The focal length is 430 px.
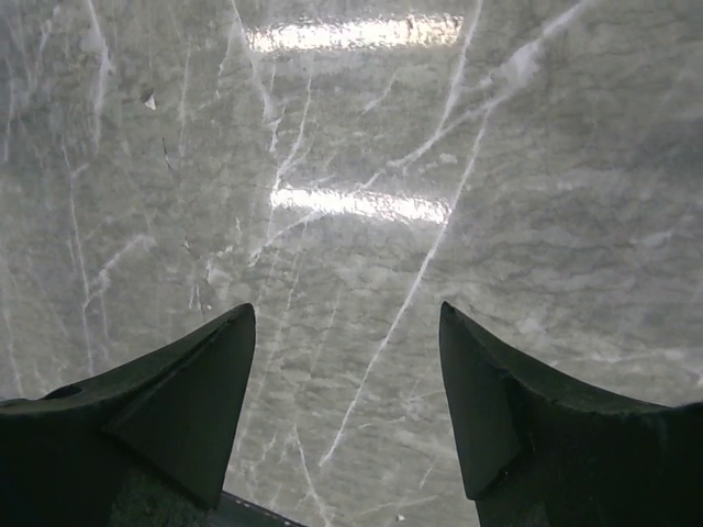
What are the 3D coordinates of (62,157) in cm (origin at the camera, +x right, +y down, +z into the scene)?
(-24.2, -8.4, 34.7)

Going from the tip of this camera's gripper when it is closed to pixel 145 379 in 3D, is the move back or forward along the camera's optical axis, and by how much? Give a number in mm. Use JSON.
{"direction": "back", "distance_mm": 66}

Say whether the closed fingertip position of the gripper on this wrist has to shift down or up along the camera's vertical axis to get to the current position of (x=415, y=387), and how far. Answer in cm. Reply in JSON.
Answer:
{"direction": "down", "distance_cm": 7.0}

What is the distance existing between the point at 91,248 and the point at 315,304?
0.227 m

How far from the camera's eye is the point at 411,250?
0.845ft

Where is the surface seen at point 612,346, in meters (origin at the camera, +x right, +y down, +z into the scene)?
(0.138, 0.046, 0.234)

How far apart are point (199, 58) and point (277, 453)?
1.113 ft

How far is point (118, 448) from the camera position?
0.221 ft

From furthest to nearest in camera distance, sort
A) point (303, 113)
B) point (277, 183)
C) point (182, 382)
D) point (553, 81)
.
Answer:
point (277, 183), point (303, 113), point (553, 81), point (182, 382)

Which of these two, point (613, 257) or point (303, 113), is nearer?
point (613, 257)

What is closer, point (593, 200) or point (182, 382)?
point (182, 382)

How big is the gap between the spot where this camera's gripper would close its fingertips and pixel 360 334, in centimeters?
15.5

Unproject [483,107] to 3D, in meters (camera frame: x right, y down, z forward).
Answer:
(0.060, -0.075, 0.208)

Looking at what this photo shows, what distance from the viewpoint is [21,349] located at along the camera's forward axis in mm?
535

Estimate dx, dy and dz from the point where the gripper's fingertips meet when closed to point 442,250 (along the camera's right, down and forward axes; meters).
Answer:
(0.053, -0.025, 0.101)

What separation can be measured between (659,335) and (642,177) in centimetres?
8.6

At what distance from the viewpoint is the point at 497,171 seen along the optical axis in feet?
0.718

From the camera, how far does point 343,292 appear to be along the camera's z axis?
29.1cm

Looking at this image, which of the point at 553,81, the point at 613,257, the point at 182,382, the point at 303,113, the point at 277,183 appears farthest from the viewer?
the point at 277,183

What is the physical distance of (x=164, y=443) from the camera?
0.271 ft

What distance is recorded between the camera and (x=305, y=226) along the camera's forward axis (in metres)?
0.280

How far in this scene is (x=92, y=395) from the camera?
0.072 m

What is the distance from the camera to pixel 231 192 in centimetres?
29.3

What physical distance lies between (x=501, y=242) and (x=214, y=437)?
0.582ft

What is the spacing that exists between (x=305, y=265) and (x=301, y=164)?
2.73 inches

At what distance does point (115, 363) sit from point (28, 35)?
1.019ft
